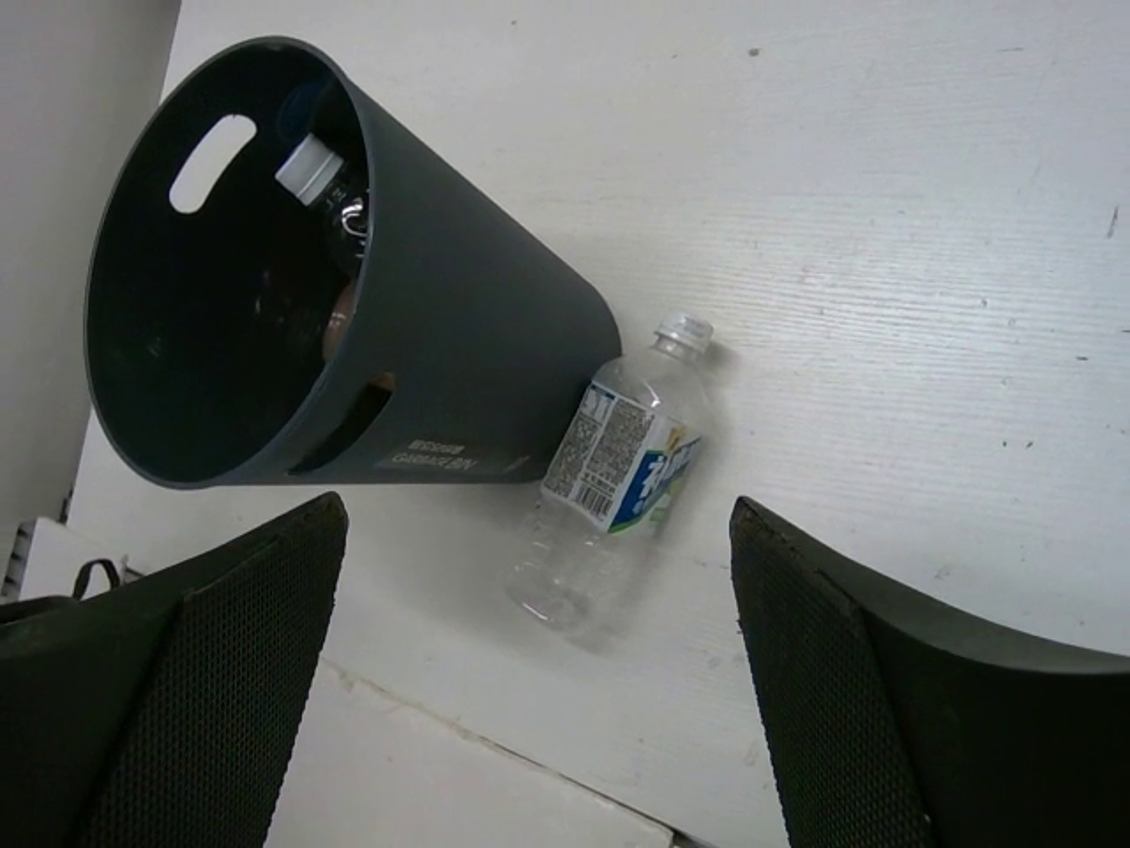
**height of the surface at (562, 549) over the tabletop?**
62mm

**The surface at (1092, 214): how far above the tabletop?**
0mm

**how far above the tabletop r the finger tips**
284mm

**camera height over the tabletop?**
412mm

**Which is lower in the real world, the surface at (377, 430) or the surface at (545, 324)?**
The surface at (545, 324)

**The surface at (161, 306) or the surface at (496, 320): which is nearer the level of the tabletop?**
The surface at (496, 320)

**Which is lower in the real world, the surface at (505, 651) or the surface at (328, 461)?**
The surface at (505, 651)

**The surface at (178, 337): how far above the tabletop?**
201mm

